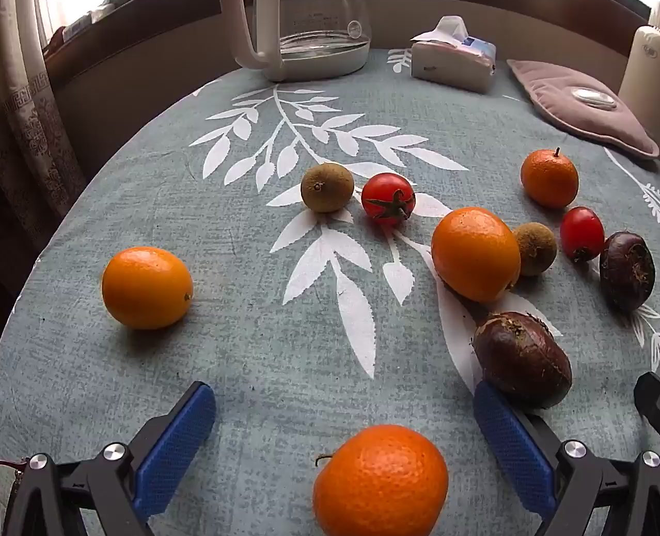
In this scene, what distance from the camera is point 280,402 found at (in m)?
0.105

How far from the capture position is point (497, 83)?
314mm

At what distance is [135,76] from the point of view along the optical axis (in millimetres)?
511

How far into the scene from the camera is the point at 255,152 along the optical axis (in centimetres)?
21.2

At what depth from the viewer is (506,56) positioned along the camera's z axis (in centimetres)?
41.3

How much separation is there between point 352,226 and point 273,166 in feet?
0.250

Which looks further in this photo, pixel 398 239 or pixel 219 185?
pixel 219 185

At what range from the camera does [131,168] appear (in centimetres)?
22.0

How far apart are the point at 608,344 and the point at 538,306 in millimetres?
43

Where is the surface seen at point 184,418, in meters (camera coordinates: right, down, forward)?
(-0.046, 0.045, 0.082)

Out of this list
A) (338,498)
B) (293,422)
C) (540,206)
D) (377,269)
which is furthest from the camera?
(540,206)

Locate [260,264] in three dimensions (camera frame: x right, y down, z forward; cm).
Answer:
(-3.3, -0.2, 14.9)

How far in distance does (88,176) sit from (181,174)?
0.806 metres

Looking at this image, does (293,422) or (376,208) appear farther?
(376,208)

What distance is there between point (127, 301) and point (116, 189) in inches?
5.74

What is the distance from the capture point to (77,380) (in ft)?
0.356

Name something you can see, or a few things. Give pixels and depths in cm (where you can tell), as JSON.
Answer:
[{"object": "mandarin", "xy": [381, 489], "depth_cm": 5.6}, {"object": "dark water chestnut", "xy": [523, 358]}]

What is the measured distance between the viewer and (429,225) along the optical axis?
0.157 metres
